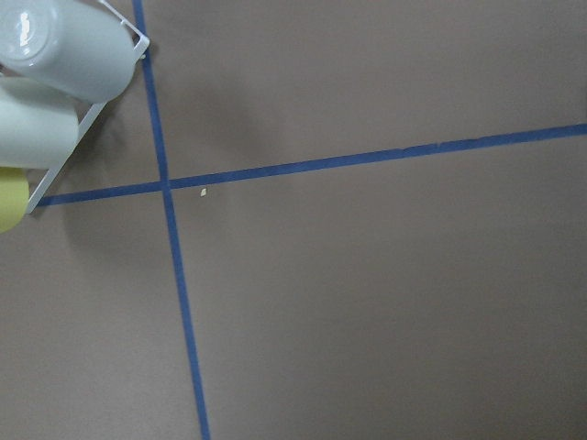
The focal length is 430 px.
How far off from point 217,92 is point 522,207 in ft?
0.99

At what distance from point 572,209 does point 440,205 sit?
0.11 meters

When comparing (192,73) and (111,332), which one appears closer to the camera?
(192,73)

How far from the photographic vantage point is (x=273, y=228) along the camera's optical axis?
41.6 cm

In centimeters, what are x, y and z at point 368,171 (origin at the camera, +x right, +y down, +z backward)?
(6.9, -4.7, -39.9)

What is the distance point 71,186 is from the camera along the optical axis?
442 millimetres

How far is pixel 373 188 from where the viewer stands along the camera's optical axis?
0.40 meters

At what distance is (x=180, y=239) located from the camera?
43.0cm

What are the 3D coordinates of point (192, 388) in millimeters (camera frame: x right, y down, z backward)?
(-105, 171, -440)

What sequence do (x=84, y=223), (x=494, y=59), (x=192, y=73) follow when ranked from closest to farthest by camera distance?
1. (x=494, y=59)
2. (x=192, y=73)
3. (x=84, y=223)

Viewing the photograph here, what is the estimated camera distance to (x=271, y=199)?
41.4 centimetres

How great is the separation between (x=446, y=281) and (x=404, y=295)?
4.0 cm

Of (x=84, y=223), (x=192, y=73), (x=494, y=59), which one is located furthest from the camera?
(x=84, y=223)

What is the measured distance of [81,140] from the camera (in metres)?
0.44

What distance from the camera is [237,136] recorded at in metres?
0.41

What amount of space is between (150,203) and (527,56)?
37.6 cm

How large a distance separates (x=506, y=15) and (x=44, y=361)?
0.57 m

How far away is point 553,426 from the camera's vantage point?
15.46 inches

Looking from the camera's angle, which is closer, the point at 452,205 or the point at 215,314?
the point at 452,205

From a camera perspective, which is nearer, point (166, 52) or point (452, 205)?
point (452, 205)

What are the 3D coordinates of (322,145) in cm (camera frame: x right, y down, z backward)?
(2.7, -7.3, -40.3)

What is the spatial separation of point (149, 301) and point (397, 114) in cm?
30.7

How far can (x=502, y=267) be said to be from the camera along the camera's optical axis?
15.27 inches
